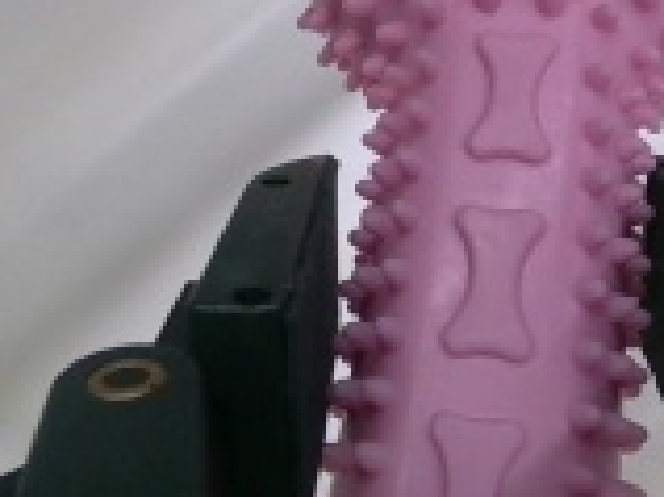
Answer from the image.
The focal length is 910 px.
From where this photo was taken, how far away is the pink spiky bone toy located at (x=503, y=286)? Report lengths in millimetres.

84

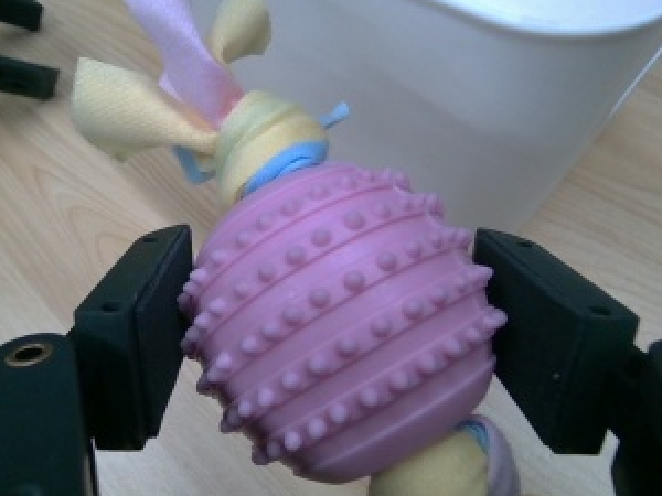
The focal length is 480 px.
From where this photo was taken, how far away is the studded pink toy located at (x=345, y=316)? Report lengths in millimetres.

71

